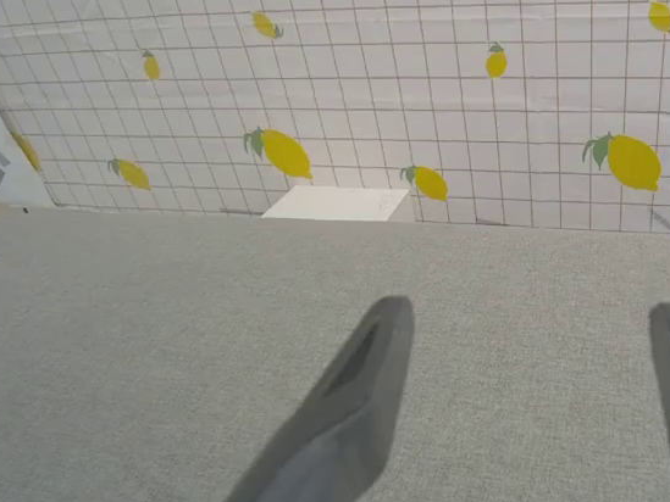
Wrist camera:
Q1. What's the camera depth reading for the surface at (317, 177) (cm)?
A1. 110.9 cm

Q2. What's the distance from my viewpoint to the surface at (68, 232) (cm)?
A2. 60.1 cm

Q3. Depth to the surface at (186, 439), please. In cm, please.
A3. 32.6 cm

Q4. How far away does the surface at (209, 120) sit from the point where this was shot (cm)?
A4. 114.1 cm

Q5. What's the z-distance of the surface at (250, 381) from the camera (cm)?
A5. 35.1 cm

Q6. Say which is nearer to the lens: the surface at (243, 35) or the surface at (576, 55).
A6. The surface at (576, 55)

